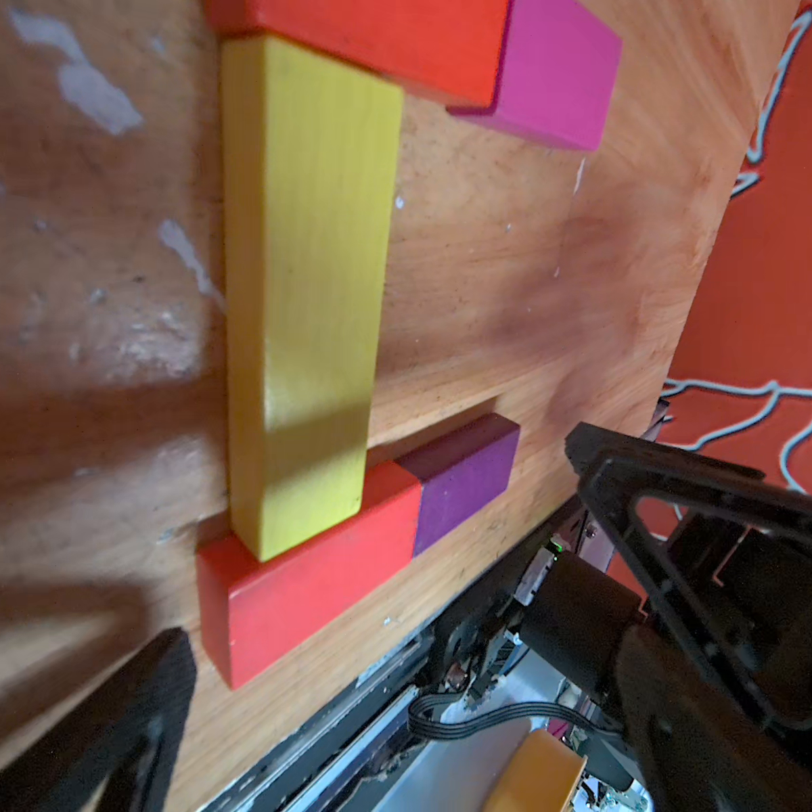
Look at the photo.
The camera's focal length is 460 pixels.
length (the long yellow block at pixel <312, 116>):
8.7 cm
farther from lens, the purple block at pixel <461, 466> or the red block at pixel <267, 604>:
the purple block
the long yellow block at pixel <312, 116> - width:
3.0 cm
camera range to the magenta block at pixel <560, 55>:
11.1 cm
